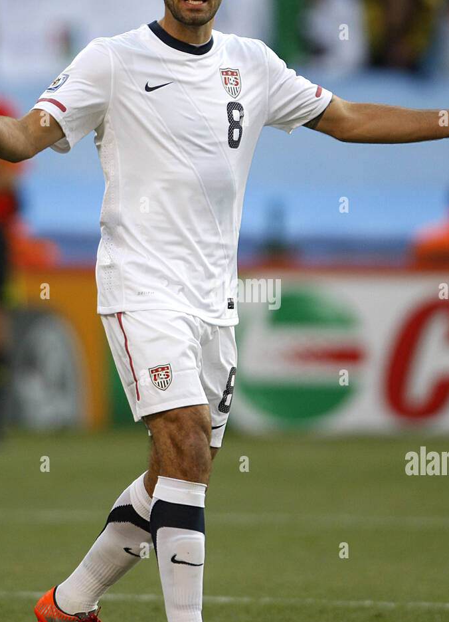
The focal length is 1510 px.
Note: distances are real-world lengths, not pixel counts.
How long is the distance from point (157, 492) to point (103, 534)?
0.40 meters

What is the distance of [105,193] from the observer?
450cm

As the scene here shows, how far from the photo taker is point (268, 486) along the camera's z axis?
30.4 ft

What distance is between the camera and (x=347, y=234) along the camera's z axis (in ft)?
48.8

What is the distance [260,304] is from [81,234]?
9.78 feet

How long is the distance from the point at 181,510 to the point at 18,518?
12.8 feet

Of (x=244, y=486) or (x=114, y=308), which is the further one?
(x=244, y=486)

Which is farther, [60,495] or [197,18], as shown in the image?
[60,495]

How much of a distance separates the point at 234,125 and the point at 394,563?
2.89 m

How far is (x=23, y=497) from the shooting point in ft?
28.6

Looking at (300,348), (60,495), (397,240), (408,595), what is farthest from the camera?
(397,240)

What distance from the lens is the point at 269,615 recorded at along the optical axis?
549 centimetres

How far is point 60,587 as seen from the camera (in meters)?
4.57

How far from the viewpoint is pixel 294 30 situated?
1532 cm

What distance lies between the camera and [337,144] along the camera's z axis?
15.5 m

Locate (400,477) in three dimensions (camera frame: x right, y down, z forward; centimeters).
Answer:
(112, 107, 967)

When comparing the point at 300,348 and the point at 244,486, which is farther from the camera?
the point at 300,348

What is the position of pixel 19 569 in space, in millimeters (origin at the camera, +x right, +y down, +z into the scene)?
(-873, 1103, 6457)

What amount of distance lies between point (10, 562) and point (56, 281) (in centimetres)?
550

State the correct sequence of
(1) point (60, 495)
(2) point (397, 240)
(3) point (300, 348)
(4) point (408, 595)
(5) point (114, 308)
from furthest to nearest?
(2) point (397, 240), (3) point (300, 348), (1) point (60, 495), (4) point (408, 595), (5) point (114, 308)

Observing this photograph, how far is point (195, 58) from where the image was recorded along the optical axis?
4484 millimetres

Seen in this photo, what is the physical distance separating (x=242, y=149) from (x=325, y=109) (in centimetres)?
39

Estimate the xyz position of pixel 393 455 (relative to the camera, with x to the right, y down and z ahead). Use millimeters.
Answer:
(1191, 1018, 10641)
